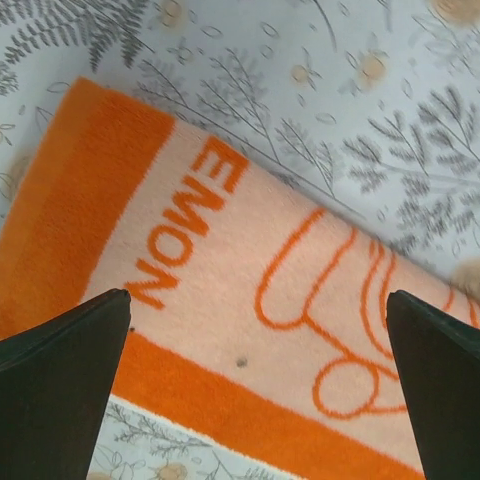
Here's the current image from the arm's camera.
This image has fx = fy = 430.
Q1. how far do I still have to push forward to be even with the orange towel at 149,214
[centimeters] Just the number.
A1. 9.2

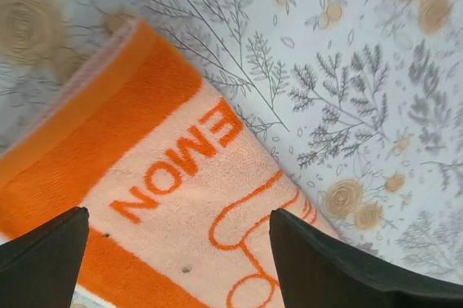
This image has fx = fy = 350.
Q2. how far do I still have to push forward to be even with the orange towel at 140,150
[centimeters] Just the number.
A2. 7.9

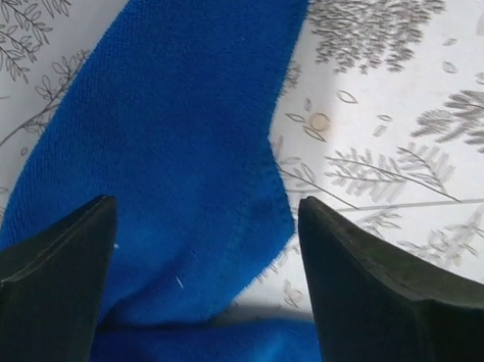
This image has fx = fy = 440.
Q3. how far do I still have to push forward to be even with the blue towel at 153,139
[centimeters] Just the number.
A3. 2.9

